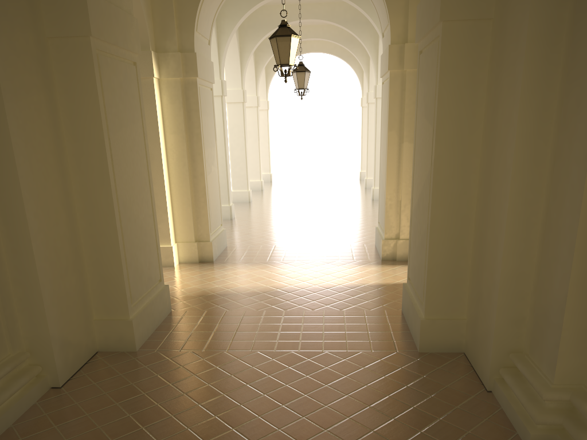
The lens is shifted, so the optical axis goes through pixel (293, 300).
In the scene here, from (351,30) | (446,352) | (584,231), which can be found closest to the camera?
(584,231)

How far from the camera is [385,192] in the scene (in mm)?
9992

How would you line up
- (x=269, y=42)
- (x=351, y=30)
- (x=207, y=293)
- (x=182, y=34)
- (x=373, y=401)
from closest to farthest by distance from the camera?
1. (x=373, y=401)
2. (x=207, y=293)
3. (x=182, y=34)
4. (x=351, y=30)
5. (x=269, y=42)

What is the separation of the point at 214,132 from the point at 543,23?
7.96m

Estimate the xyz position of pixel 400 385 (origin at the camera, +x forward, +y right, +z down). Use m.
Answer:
(5.32, 1.13, 0.90)

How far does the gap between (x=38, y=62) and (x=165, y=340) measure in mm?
3445

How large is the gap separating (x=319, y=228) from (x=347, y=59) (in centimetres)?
1443

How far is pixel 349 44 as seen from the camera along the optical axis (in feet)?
67.9

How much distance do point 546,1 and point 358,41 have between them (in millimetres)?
18571

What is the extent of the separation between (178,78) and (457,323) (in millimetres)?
6956

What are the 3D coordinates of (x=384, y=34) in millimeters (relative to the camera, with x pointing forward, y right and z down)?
(10005, 1822, -5303)

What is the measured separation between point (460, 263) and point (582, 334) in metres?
1.85

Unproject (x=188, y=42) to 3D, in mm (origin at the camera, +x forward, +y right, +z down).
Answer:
(9284, -1935, -4773)

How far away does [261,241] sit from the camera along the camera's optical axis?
12374 mm

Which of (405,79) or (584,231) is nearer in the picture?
(584,231)

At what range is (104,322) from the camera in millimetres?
6218

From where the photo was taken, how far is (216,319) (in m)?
7.33

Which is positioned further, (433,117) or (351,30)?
(351,30)

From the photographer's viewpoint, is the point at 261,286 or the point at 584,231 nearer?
the point at 584,231

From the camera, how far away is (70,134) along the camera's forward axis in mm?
5556

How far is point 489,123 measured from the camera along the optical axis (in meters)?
5.05

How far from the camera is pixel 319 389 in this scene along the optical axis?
17.3ft

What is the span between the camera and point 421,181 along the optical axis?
611 cm
